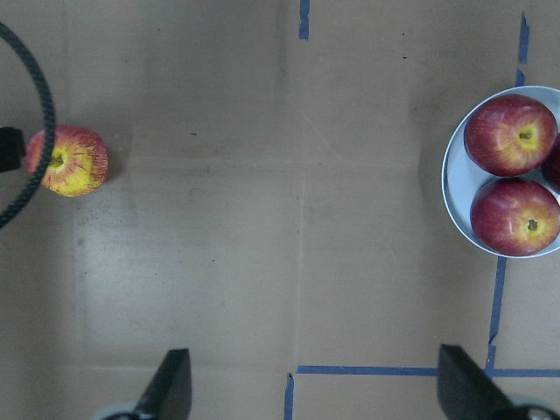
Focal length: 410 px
I need the approach-axis distance from the fingertips to the plate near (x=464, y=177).
Answer:
11 inches
Estimate the gripper-frame move that brings the fingertips to the apple near (x=510, y=133).
Answer:
8 inches right, 4 inches up, 9 inches forward
Figure out whether the plate lies left or right of the hand.
Answer:
Right
